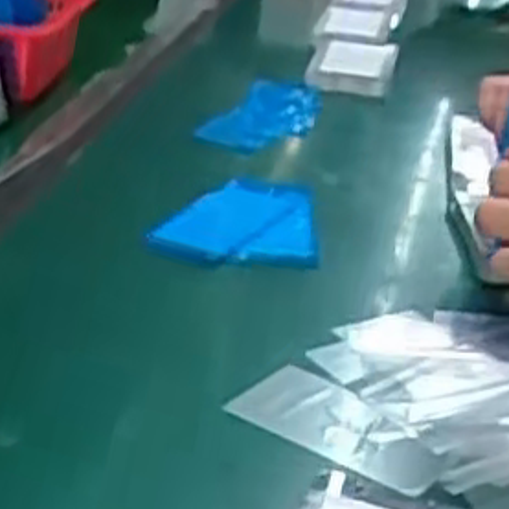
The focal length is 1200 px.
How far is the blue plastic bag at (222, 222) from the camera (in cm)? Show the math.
Opposite edges: (148, 234), (316, 238)
Actual size ≈ 10.3 cm
Size in pixels = √((316 − 148)² + (238 − 234)²) = 168 px
Distance from the camera = focal length × actual size ÷ size in pixels = 1200 × 10.3 ÷ 168 = 73.6 cm
